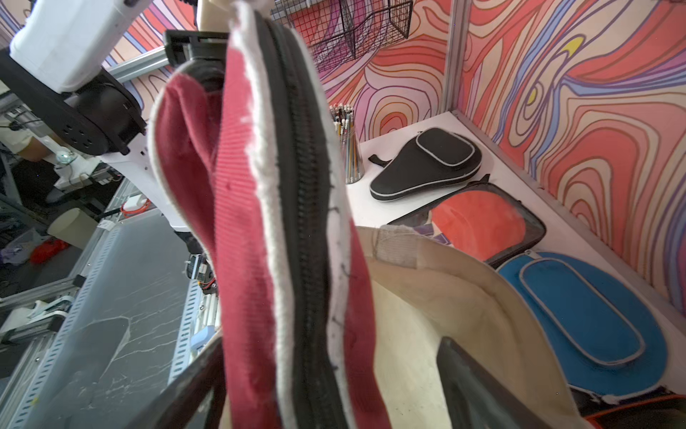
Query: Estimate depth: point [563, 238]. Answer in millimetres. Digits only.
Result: 457
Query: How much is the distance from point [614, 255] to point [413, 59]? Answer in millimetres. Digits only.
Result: 614
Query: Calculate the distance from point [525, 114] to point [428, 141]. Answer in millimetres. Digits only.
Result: 208
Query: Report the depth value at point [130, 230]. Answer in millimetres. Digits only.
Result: 810
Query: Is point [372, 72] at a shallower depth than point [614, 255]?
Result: no
